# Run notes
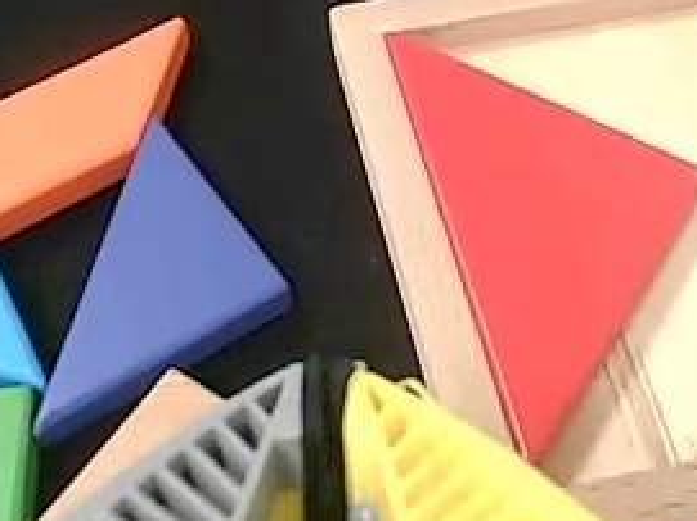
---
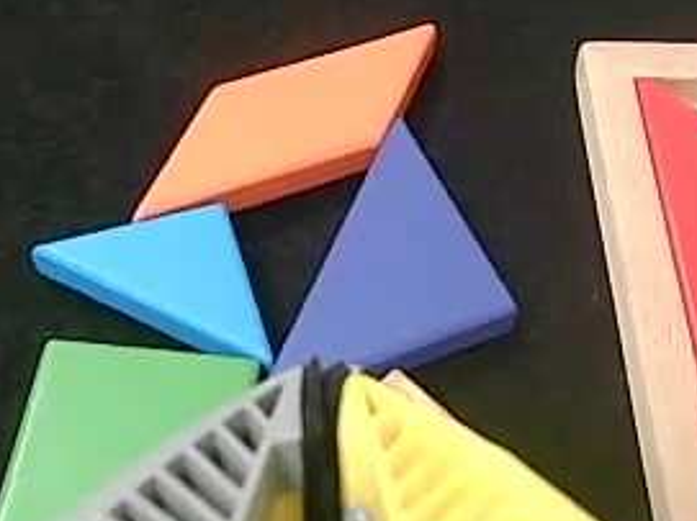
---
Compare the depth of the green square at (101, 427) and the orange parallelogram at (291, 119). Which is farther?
The orange parallelogram
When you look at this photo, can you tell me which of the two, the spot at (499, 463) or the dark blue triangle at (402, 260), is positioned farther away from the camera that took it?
The dark blue triangle at (402, 260)
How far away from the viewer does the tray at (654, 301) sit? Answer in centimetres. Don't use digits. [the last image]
Twenty centimetres
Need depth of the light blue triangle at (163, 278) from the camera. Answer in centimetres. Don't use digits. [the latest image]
Nineteen centimetres
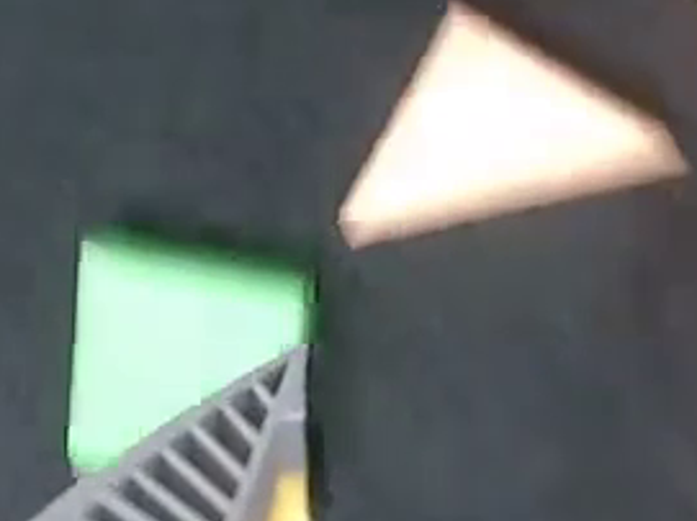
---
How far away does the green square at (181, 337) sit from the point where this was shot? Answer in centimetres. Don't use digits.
Eighteen centimetres
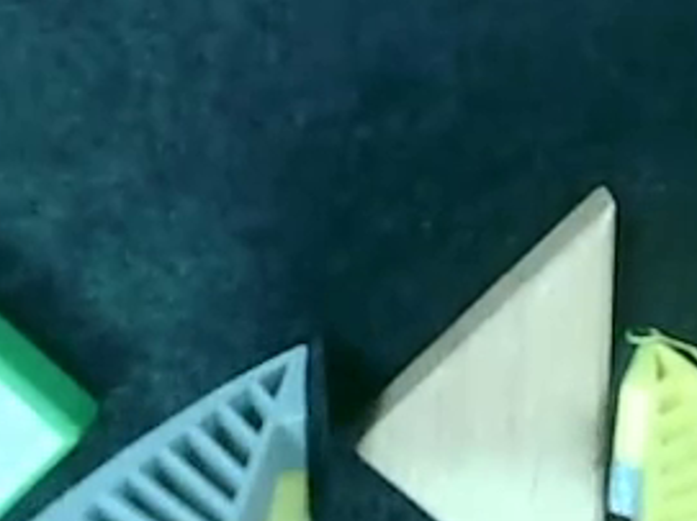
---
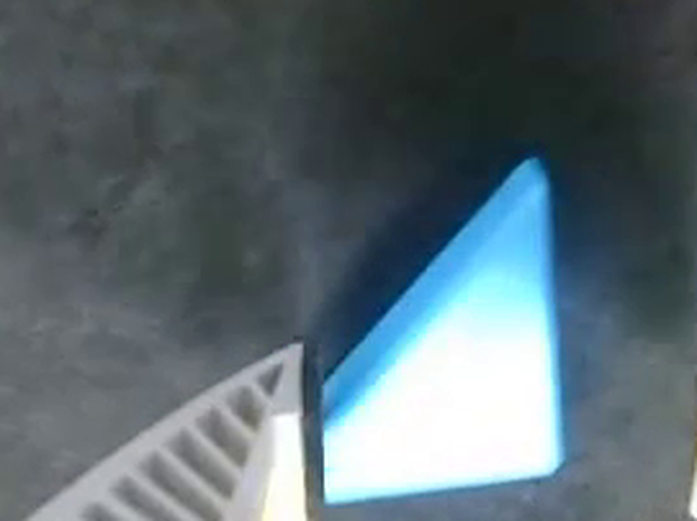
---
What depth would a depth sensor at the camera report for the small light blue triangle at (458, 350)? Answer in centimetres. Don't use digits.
Thirteen centimetres
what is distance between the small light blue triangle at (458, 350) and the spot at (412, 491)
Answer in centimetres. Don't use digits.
Three centimetres
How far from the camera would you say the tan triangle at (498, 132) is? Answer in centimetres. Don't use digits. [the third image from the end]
Seventeen centimetres
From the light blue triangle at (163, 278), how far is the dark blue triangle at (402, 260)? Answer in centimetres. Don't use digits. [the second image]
Four centimetres
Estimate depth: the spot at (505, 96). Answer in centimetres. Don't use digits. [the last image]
Thirteen centimetres
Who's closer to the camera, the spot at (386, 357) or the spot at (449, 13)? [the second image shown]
The spot at (386, 357)
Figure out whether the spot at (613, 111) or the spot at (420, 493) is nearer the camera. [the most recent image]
The spot at (613, 111)
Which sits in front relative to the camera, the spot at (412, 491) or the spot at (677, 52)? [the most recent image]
The spot at (677, 52)
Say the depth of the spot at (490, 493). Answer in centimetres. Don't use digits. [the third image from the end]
Nineteen centimetres
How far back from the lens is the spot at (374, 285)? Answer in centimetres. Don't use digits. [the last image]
Fourteen centimetres
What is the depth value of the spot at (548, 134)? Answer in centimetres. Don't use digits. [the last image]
Thirteen centimetres
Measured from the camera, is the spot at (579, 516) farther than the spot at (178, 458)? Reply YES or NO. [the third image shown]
YES
